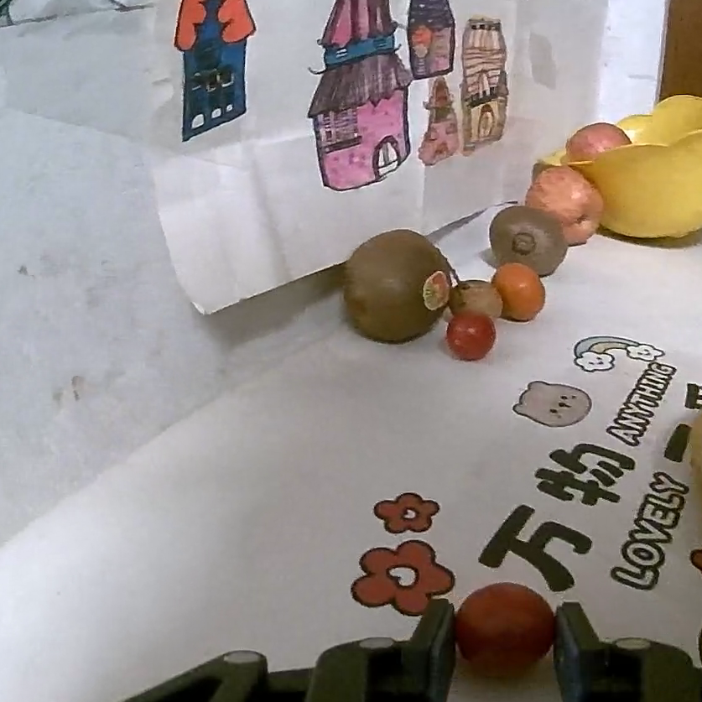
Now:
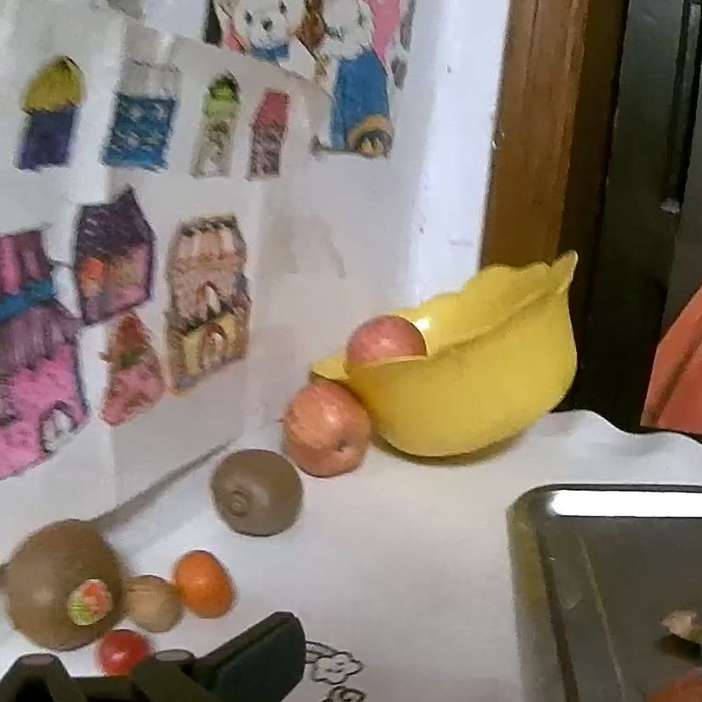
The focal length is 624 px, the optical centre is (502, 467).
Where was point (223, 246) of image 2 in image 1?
[492, 43]
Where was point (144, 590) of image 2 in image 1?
[477, 287]
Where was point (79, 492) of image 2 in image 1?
[397, 216]
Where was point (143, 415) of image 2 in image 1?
[444, 163]
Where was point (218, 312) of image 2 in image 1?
[489, 95]
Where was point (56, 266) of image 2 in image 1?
[396, 25]
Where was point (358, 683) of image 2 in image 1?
[667, 362]
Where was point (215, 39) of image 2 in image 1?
out of view
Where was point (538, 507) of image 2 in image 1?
out of view
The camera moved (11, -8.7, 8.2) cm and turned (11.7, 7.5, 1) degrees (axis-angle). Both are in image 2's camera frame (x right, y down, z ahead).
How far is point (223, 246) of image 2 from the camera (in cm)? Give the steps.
Same point in image 1: (492, 43)
Lens distortion: too large to triangulate
Depth by eye ≈ 34.4 cm
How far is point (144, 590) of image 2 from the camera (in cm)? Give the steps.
Same point in image 1: (477, 287)
Lens distortion: too large to triangulate
Depth by eye ≈ 25.7 cm
